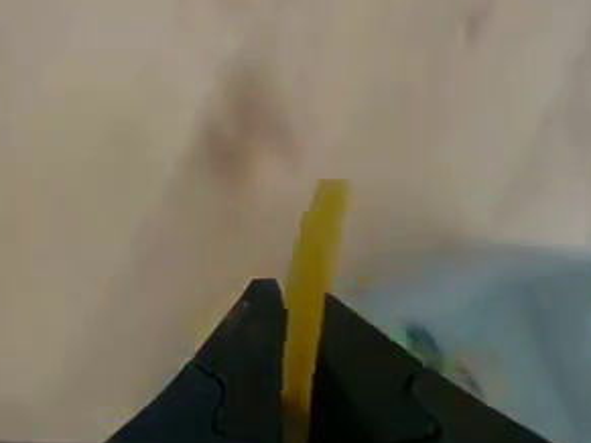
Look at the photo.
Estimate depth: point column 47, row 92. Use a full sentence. Relative to the camera, point column 47, row 92 sits at a depth of 26.0 cm.
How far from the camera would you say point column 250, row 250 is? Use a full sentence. The z-distance from the camera to point column 250, row 250 is 29.2 cm.
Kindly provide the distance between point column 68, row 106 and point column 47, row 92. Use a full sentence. distance from point column 68, row 106 to point column 47, row 92 is roughly 1.0 cm
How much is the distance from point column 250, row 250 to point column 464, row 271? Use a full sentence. As the crow flies, point column 250, row 250 to point column 464, row 271 is 10.2 cm.
